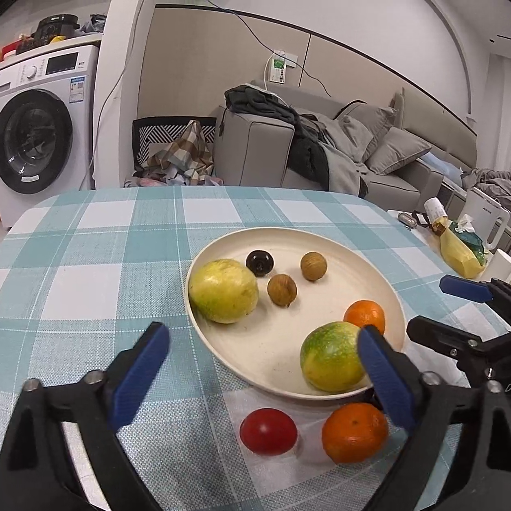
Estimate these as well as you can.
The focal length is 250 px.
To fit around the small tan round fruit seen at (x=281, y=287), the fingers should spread 0.024 metres.
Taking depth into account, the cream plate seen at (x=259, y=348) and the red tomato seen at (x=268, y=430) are 0.076 metres apart.
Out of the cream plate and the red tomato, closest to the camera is the red tomato.
